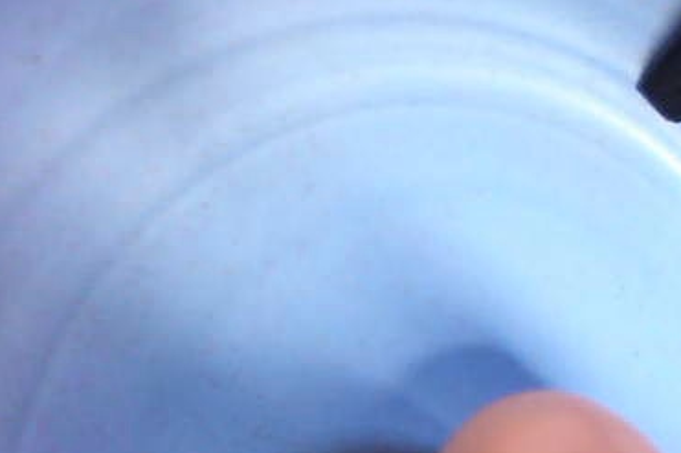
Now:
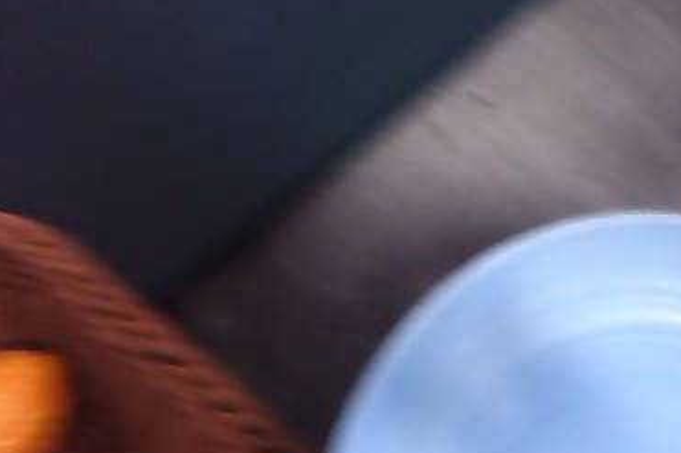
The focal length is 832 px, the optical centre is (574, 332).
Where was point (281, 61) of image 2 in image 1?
out of view
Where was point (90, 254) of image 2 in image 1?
out of view
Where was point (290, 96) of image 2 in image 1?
out of view
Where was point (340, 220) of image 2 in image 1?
out of view
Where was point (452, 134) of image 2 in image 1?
out of view
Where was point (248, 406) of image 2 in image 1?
out of view
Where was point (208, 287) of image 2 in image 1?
out of view
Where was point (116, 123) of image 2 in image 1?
out of view
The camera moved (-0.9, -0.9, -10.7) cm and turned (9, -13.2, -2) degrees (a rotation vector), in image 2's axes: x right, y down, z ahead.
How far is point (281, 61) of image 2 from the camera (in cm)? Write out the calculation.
In image 1: out of view, so can't triangulate
Depth by eye ≈ 35.6 cm
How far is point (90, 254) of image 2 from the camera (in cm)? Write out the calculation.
In image 1: out of view, so can't triangulate
Depth by eye ≈ 31.8 cm
